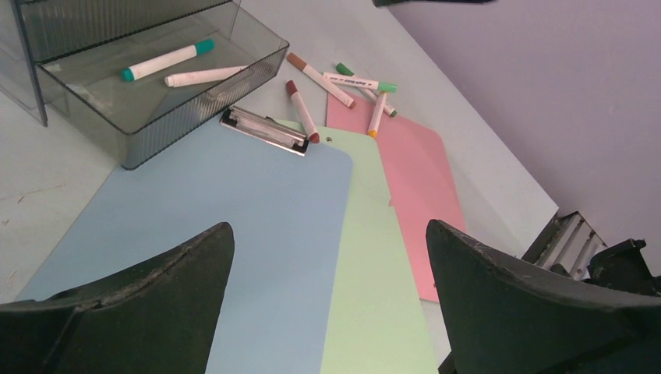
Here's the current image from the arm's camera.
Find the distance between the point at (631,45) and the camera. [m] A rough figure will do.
0.56
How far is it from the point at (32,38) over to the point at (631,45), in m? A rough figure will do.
0.79
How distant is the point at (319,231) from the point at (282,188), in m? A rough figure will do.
0.06
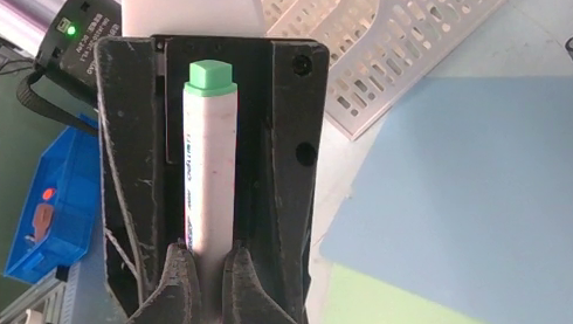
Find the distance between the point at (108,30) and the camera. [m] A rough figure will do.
0.26
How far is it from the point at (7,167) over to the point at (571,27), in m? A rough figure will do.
1.73
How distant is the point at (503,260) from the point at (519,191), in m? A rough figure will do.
0.06
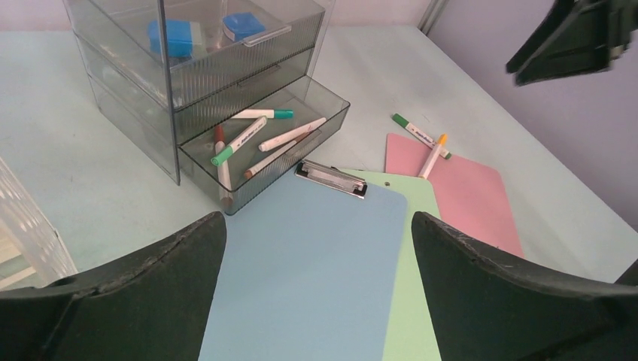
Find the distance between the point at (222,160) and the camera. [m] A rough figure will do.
0.39
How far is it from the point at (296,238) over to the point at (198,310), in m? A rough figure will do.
0.26
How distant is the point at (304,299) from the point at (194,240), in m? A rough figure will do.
0.25
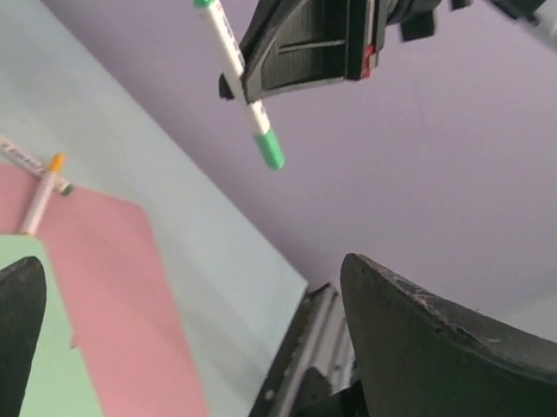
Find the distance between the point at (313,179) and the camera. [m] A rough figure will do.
0.79
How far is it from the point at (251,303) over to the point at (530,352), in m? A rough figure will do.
0.56
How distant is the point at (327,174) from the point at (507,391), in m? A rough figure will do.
0.71
